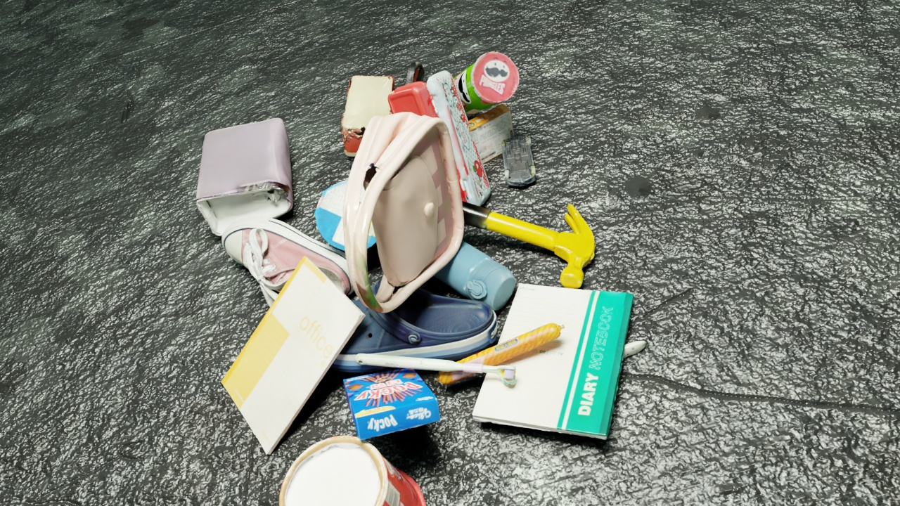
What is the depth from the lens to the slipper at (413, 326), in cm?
79.7
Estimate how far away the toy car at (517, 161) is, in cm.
100.8
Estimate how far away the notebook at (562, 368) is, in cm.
76.0
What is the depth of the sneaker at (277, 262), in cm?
92.2
